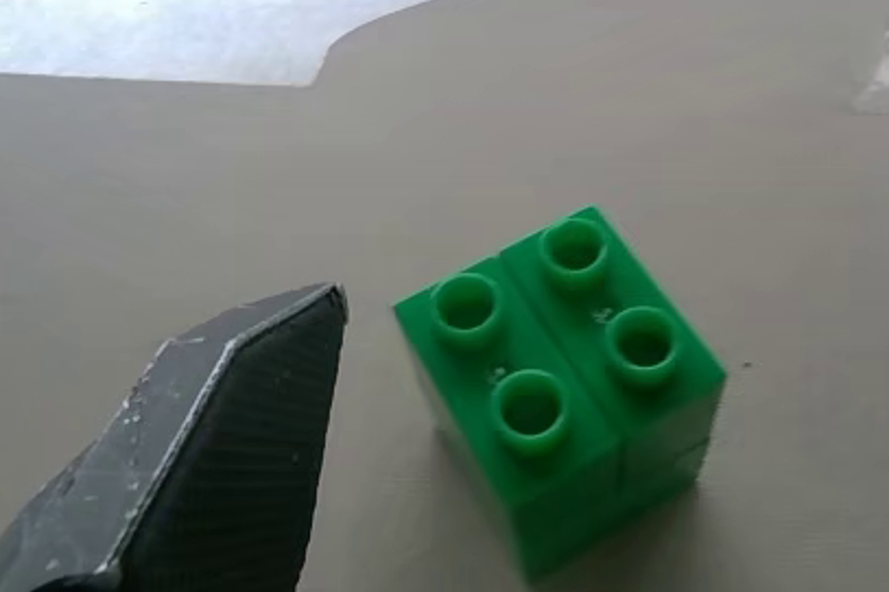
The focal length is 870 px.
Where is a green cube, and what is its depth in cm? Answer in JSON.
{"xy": [573, 387], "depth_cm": 10.7}
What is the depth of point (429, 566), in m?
0.126
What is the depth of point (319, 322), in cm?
9.3
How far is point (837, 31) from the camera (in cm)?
19.6
